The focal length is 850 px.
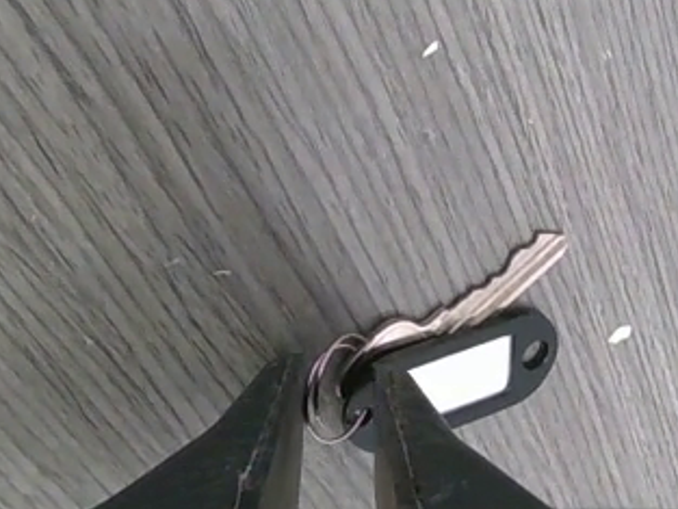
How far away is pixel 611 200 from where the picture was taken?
165 millimetres

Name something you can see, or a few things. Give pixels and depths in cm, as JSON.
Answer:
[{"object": "keys", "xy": [512, 282], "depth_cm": 16.2}, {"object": "black tag", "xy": [471, 371], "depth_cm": 16.2}]

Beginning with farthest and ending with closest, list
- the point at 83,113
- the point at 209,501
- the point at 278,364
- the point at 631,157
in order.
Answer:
the point at 631,157, the point at 278,364, the point at 83,113, the point at 209,501

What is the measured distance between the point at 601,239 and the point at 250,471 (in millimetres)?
100

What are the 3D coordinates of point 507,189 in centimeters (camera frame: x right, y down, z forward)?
(3.1, -1.2, 15.4)

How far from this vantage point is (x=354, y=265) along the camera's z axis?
0.147 metres

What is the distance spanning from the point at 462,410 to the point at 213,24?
0.286ft

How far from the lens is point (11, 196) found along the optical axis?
4.72 inches

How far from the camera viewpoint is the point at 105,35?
0.117 metres

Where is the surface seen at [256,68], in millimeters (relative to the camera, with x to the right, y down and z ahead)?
(-12, -28, 127)

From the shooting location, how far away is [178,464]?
9.6 centimetres

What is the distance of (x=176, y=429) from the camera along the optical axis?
145 millimetres

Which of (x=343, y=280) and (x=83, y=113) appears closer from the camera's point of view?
(x=83, y=113)

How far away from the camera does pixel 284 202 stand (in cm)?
13.7

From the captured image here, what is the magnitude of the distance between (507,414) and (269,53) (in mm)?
92

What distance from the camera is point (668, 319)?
0.606 ft

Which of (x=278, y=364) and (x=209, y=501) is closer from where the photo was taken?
(x=209, y=501)

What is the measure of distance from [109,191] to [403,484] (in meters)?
0.063
